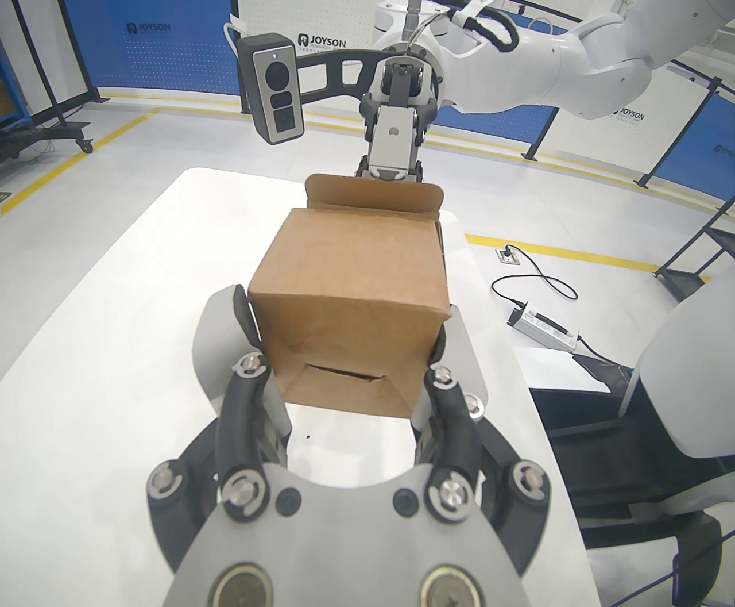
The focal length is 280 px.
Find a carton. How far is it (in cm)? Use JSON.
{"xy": [351, 271], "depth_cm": 10.5}
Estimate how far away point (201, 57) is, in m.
2.24
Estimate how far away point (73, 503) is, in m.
0.20
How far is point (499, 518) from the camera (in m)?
0.06
